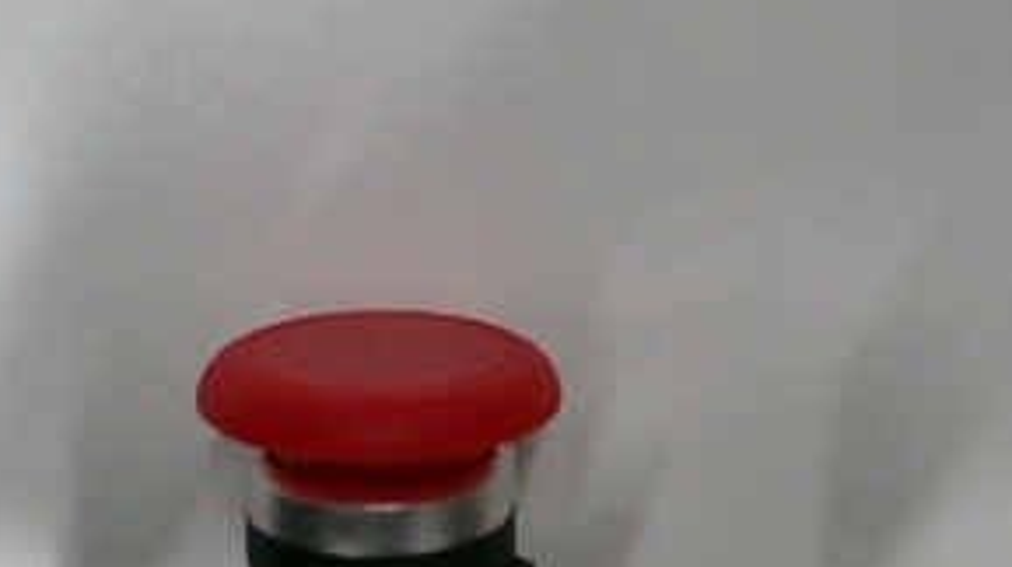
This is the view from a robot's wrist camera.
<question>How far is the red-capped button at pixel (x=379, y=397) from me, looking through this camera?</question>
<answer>about 13.8 cm</answer>
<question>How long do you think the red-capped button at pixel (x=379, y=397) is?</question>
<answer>about 3.8 cm</answer>
